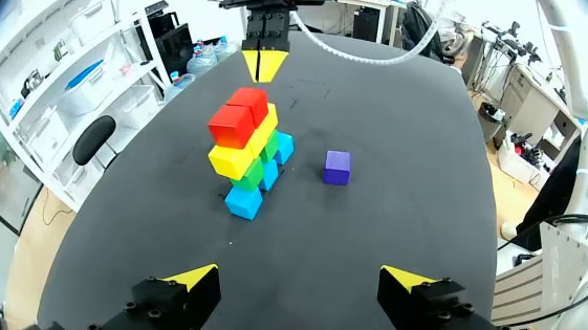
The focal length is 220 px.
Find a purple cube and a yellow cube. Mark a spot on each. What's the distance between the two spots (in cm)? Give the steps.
Purple cube: pixel (338, 161), depth ≈ 26.3 cm
Yellow cube: pixel (231, 162), depth ≈ 19.6 cm
Difference in the image plane ≈ 11.0 cm
Depth difference = 26.3 - 19.6 = 6.7 cm
Straight-line distance = √(difference in the image plane² + depth difference²) = √(11.0² + 6.7²) = 12.9 cm
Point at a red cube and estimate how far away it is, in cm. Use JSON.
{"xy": [252, 99], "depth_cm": 20.1}
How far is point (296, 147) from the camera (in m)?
0.321
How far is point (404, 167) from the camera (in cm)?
29.3
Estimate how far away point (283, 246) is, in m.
0.238
